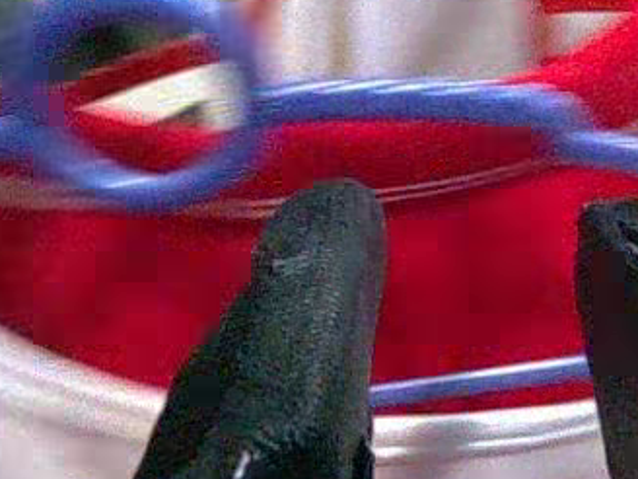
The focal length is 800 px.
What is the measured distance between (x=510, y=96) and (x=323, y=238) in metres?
0.064

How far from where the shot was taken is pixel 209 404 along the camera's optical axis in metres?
0.067

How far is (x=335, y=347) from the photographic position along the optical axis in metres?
0.069

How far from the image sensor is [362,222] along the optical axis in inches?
3.48

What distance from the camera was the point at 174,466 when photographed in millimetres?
64

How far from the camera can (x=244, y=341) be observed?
0.069 metres

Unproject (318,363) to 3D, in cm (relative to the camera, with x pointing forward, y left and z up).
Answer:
(6.7, 0.0, -1.0)

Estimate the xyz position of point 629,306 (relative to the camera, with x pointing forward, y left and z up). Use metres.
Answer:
(0.076, -0.030, -0.007)

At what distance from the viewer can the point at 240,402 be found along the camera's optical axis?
65mm

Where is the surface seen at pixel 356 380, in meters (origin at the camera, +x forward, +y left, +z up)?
(0.073, -0.004, -0.012)

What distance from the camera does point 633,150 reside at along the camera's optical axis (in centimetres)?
13.8

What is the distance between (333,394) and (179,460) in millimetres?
13

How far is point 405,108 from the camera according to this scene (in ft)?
0.422

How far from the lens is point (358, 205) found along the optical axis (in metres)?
0.092

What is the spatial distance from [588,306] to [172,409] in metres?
0.049
